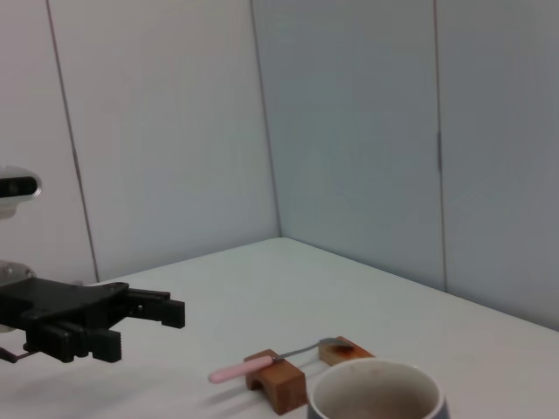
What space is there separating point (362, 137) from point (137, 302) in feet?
1.371

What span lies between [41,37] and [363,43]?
468 millimetres

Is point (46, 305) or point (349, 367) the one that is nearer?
point (349, 367)

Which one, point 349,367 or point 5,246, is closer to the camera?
point 349,367

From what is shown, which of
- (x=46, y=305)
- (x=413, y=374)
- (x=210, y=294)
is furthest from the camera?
(x=210, y=294)

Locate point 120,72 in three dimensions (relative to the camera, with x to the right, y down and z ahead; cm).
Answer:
(-25.9, -21.7, 83.9)

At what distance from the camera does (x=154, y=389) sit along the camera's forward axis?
1.679ft

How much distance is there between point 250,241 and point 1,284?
57.7 centimetres

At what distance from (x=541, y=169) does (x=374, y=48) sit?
10.59 inches

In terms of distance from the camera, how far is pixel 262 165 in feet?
3.223

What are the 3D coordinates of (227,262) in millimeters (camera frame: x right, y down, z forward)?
(-98, 88, 892)

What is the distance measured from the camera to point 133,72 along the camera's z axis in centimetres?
84.8

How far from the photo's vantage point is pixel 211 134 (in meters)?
0.925

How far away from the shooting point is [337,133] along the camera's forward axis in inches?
31.12

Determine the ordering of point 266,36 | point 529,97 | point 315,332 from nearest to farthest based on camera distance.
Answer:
point 529,97
point 315,332
point 266,36

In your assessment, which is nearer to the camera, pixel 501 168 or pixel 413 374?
pixel 413 374

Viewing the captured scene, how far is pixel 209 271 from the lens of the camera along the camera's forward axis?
84.8cm

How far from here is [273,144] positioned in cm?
96.3

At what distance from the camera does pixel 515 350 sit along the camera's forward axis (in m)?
0.518

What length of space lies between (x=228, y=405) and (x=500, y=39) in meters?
0.433

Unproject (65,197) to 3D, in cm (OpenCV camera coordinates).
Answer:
(-34.2, -2.0, 83.0)

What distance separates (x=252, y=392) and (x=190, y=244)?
0.484 m

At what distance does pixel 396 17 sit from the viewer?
636 mm
